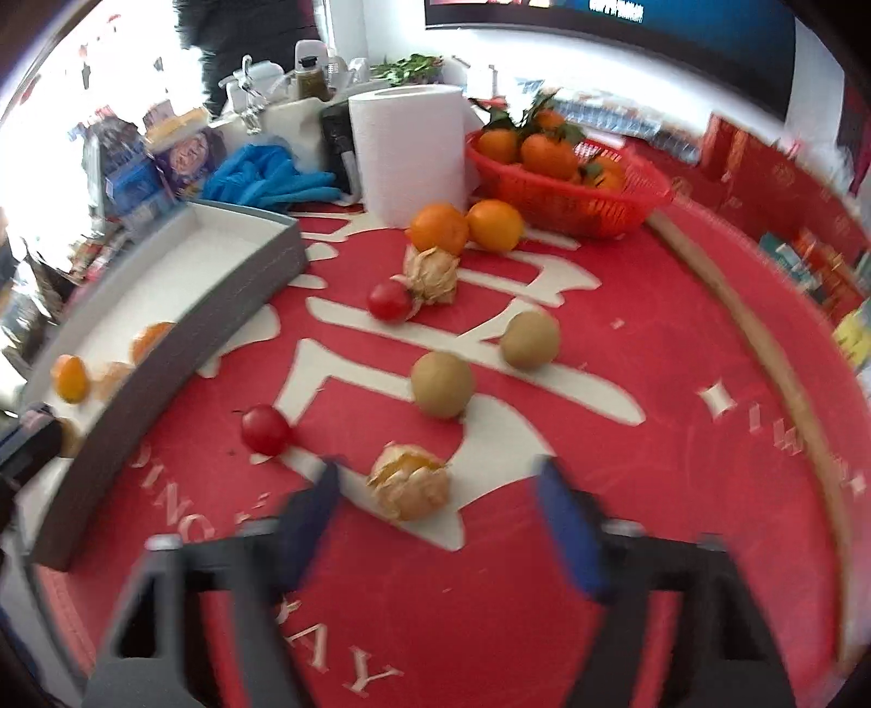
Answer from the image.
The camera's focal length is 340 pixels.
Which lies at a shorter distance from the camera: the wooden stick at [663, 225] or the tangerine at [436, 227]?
It looks like the tangerine is nearer.
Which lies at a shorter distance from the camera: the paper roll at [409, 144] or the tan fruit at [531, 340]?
It looks like the tan fruit is nearer.
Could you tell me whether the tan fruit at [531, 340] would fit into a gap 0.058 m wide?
Yes.
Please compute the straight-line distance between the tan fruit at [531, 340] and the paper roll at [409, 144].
It comes to 5.8 in.
